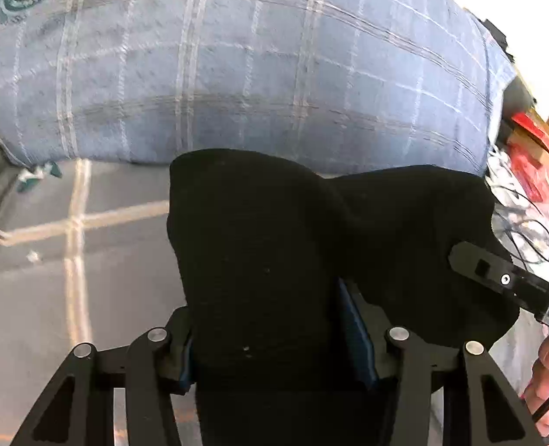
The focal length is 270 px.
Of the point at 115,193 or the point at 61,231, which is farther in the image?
the point at 115,193

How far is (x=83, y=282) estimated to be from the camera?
0.183 meters

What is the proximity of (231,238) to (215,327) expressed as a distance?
0.032 meters

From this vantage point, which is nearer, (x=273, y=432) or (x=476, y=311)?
(x=273, y=432)

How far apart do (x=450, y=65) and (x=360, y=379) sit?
0.598m

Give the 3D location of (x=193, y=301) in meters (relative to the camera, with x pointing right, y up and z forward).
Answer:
(-0.028, -0.027, 0.086)

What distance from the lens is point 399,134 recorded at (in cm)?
42.9

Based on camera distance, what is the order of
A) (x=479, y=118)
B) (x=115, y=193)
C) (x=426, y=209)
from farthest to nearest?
(x=479, y=118) → (x=115, y=193) → (x=426, y=209)

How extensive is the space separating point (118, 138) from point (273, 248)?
291 mm

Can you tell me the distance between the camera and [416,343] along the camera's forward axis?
70mm

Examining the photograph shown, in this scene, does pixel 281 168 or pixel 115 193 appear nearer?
pixel 281 168

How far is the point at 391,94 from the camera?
0.383m

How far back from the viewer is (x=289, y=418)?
7.0 cm

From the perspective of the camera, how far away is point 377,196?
12.8cm

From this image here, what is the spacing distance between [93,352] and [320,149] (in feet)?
1.307

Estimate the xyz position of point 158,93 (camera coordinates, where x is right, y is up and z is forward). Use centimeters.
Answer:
(-13.9, 15.3, 27.1)

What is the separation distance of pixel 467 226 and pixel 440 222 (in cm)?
2.5

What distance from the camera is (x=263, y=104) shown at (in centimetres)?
32.8

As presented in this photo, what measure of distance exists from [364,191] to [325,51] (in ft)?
0.961

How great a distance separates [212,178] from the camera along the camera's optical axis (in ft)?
0.346

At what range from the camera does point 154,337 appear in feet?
0.246

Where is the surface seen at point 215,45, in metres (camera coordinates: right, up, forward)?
(-0.073, 0.213, 0.265)

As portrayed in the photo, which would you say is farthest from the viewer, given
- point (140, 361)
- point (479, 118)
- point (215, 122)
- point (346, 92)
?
point (479, 118)
